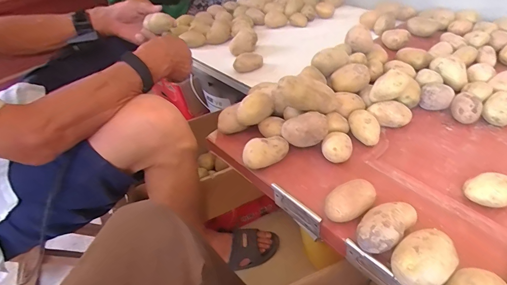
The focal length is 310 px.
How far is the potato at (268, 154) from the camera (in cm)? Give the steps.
Endpoints: (242, 154), (288, 150)
Physical span ≈ 8.0 cm
Span in the image = √((288 - 242)² + (154 - 150)²) = 46 px
Depth = focal length × physical span / span in the image = 310 × 8.0 / 46 = 53.9 cm
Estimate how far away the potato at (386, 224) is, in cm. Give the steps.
Endpoints: (405, 202), (363, 250)
Physical span ≈ 8.4 cm
Span in the image = √((405 - 363)² + (250 - 202)²) = 64 px
Depth = focal length × physical span / span in the image = 310 × 8.4 / 64 = 40.7 cm
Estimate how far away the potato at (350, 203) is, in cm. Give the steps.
Endpoints: (324, 212), (375, 188)
Physical span ≈ 7.9 cm
Span in the image = √((375 - 324)² + (212 - 188)²) = 56 px
Depth = focal length × physical span / span in the image = 310 × 7.9 / 56 = 43.7 cm
